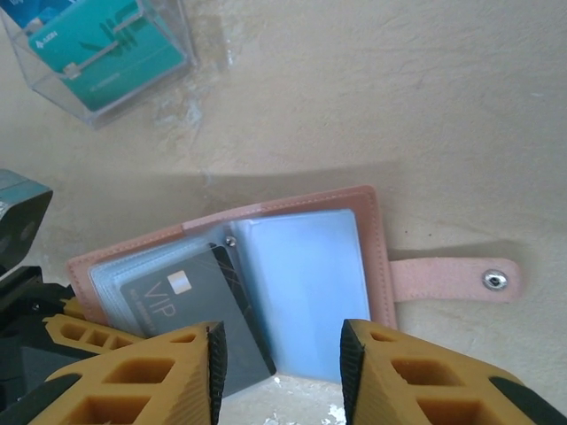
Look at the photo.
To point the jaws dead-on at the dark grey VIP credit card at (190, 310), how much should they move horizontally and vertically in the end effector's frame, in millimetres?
46 left / 49 down
